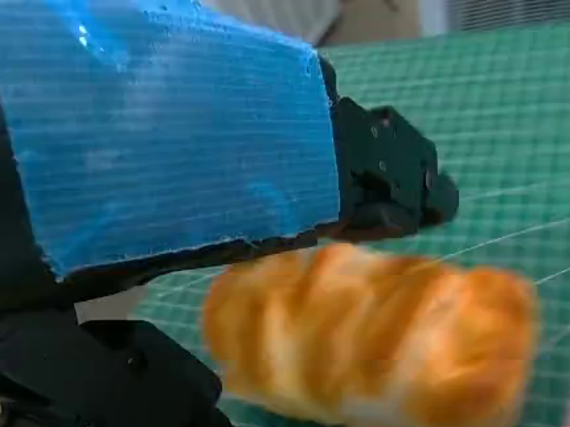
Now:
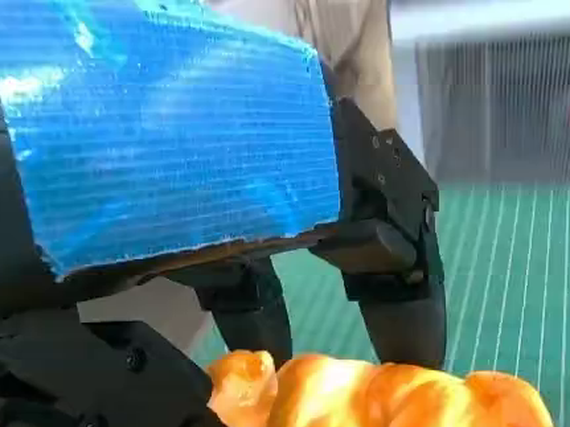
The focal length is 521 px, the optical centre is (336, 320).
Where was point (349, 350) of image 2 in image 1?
hidden
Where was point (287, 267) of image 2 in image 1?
hidden
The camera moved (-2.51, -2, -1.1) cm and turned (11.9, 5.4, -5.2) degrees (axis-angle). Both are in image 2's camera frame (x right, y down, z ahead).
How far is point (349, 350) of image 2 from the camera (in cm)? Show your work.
Match in image 1: hidden, so can't triangulate
Estimated depth ≈ 26.8 cm
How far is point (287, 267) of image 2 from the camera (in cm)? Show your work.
Match in image 1: hidden, so can't triangulate
Estimated depth ≈ 33.1 cm
